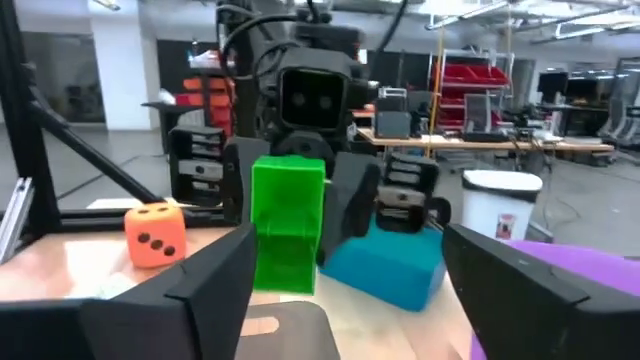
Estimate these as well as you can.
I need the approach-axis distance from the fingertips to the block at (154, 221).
32.6 centimetres in the pointing direction.
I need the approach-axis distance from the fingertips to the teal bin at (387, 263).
25.6 centimetres in the pointing direction.
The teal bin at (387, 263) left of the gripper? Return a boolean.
False
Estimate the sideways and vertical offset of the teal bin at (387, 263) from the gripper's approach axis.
Move 7.3 centimetres right and 19.0 centimetres down.
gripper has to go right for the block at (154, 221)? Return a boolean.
False
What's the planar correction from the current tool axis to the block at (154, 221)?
Move 25.9 centimetres left and 16.7 centimetres down.
